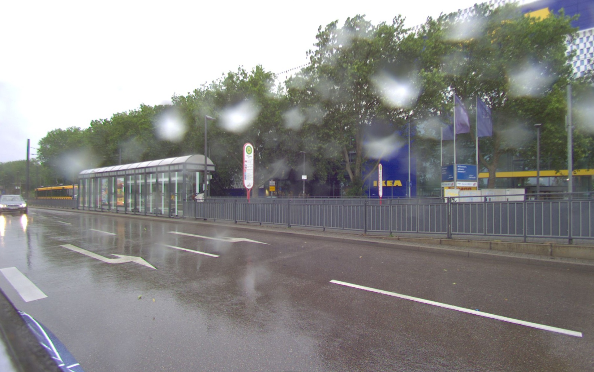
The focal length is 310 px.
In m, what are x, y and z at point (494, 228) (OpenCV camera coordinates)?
(4.33, 0.90, 6.62)

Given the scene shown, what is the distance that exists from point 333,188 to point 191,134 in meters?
34.5

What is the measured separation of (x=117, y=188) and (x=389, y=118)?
22.2m

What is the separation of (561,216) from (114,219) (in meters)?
18.8

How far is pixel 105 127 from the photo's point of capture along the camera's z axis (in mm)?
62214

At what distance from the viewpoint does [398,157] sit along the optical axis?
58.3 meters

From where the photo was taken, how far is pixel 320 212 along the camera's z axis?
958 centimetres

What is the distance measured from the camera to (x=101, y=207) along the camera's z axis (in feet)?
72.1

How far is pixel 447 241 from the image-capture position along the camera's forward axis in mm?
7035

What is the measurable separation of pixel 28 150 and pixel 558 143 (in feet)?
200

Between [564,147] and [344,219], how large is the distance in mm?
27433

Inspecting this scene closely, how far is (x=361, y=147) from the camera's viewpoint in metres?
35.8

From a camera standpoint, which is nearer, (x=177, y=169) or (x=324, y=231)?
(x=324, y=231)

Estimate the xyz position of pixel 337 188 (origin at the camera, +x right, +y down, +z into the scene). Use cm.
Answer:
(969, 87, 6707)

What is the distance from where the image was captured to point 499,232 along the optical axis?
21.3 feet

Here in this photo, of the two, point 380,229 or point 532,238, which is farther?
point 380,229

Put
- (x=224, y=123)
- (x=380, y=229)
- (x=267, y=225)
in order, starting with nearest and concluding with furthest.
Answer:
(x=380, y=229), (x=267, y=225), (x=224, y=123)

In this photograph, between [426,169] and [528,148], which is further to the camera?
[426,169]

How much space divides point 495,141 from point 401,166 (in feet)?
82.5

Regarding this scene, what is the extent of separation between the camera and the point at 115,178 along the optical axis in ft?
79.0

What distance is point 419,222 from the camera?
760 cm

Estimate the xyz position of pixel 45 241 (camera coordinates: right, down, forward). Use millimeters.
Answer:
(-7862, 1741, 9845)

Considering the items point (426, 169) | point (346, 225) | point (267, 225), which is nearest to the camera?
point (346, 225)
